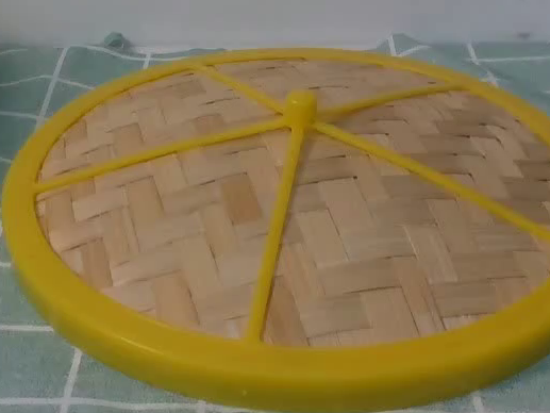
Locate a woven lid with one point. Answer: (331, 238)
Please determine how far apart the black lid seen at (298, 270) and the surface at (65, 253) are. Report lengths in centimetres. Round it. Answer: No black lid in view.
